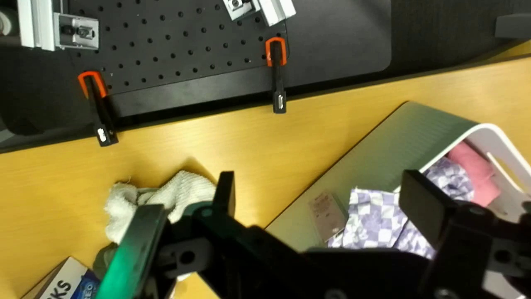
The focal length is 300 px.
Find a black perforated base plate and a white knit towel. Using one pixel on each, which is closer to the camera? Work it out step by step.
Black perforated base plate: at (172, 40), depth ≈ 42.3 cm
White knit towel: at (188, 189), depth ≈ 47.9 cm
Depths: 42.3 < 47.9
Closer to the camera: black perforated base plate
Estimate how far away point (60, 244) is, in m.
0.552
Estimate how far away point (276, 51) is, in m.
0.424
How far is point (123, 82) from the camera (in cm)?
43.9
